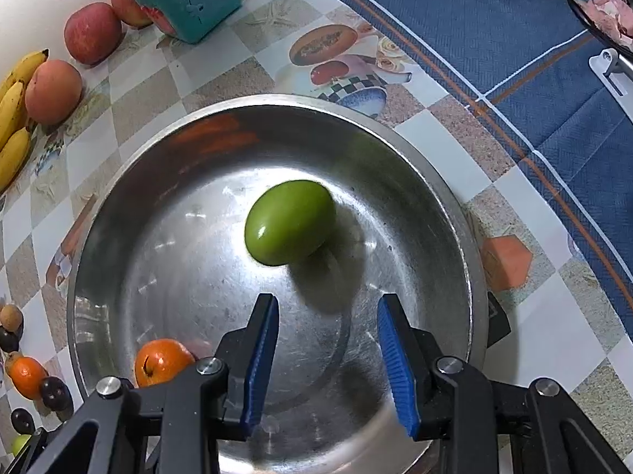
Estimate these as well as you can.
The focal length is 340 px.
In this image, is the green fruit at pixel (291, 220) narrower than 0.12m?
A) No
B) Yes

B

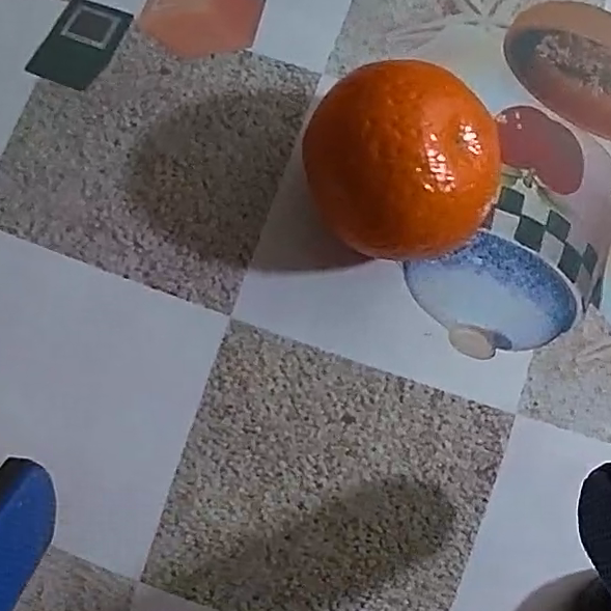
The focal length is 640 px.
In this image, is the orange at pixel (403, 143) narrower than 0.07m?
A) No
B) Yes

B

